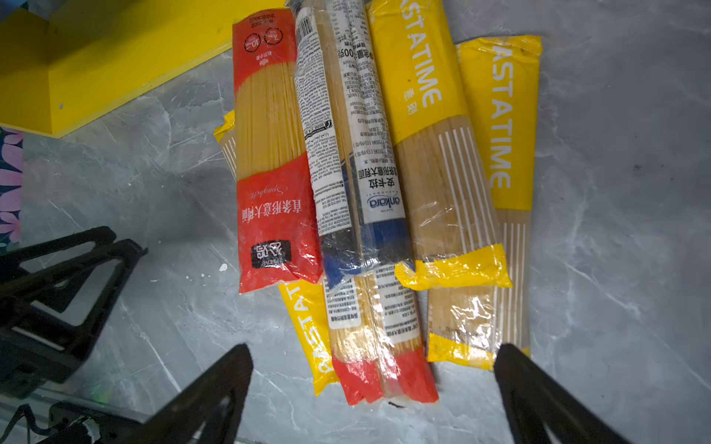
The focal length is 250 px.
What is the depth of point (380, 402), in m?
0.252
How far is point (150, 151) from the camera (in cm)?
36.6
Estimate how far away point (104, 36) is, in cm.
38.5
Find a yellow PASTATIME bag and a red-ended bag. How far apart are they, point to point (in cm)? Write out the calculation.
Yellow PASTATIME bag: pixel (302, 295), depth ≈ 25.0 cm
Red-ended bag: pixel (277, 236), depth ≈ 22.3 cm
Offset in the image plane ≈ 5.9 cm
Depth offset = 25.0 - 22.3 = 2.7 cm
Total distance = √(offset in the image plane² + depth offset²) = √(5.9² + 2.7²) = 6.5 cm
